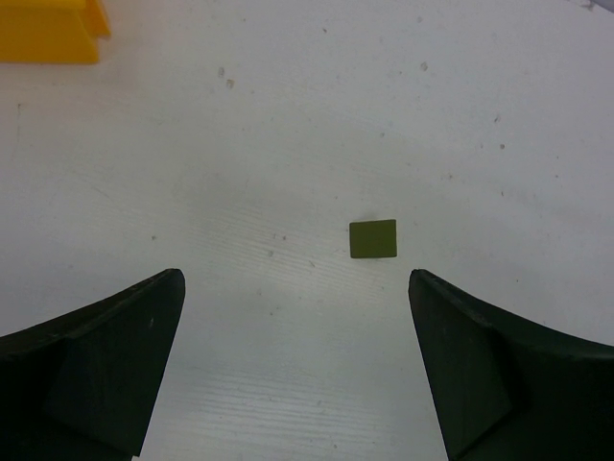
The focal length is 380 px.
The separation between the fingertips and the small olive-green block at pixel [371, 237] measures 159 mm.
